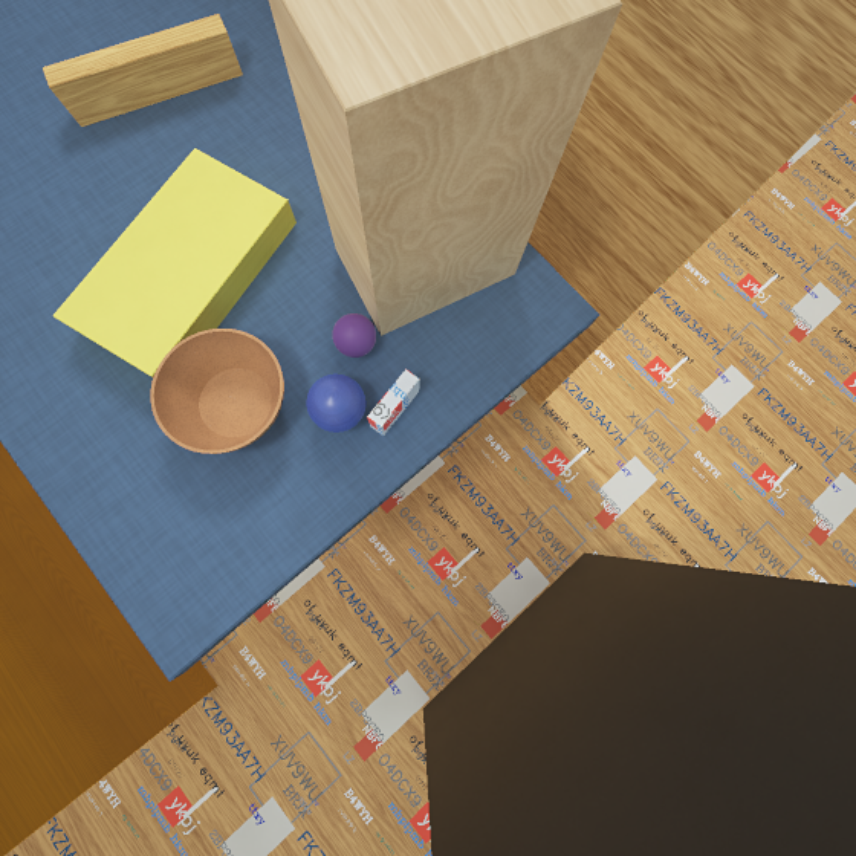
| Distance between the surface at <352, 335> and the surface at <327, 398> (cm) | 6 |
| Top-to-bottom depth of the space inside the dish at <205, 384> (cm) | 4 |
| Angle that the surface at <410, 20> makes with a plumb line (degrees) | 90 |
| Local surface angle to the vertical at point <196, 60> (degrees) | 0 |
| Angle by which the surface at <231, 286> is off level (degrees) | 89 |
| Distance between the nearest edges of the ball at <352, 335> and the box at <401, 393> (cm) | 4 |
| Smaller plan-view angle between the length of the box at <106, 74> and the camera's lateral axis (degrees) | 24 |
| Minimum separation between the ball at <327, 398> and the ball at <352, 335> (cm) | 2 |
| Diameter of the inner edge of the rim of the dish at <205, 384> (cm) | 10 |
